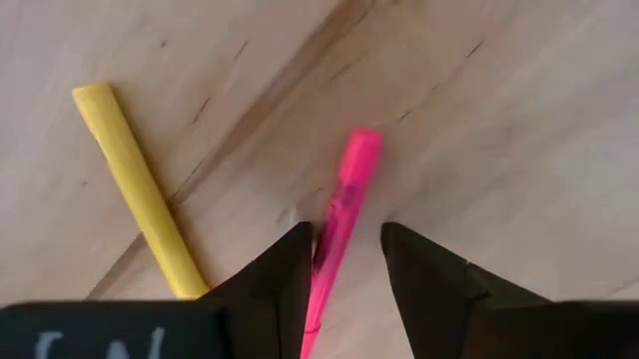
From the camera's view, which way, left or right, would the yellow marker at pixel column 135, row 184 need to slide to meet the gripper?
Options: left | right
right
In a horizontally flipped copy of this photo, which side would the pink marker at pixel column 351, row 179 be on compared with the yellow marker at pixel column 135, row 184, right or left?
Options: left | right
left
